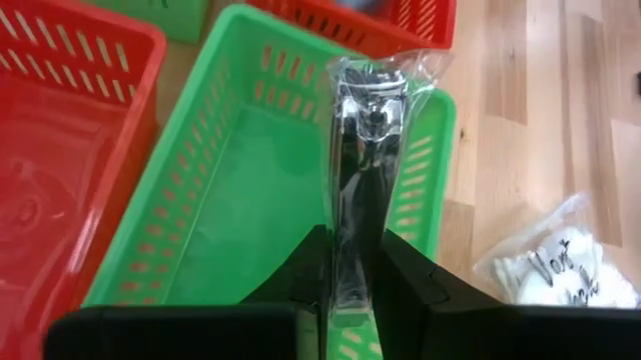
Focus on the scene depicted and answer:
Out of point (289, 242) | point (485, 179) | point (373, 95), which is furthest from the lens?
point (485, 179)

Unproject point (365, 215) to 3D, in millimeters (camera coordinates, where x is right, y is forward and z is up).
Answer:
(10, 74, -7)

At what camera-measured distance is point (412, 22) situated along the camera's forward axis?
0.198 m

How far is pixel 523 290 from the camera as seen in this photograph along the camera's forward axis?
0.182m

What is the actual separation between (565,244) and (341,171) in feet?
0.661

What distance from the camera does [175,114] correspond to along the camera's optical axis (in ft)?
0.384

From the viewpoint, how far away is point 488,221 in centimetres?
21.3

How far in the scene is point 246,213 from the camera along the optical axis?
170 millimetres

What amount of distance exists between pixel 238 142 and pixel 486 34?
215 mm

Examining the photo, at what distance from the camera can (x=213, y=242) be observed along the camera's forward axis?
0.532 ft

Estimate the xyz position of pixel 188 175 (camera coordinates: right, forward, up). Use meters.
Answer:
(-0.057, 0.137, 0.003)

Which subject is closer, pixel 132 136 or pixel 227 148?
pixel 132 136

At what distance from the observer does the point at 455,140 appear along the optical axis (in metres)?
0.221

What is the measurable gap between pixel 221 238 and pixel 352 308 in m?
0.097

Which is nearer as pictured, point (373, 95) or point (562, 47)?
point (373, 95)

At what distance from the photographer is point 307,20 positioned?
0.159 metres

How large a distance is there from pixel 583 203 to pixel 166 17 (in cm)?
30.3
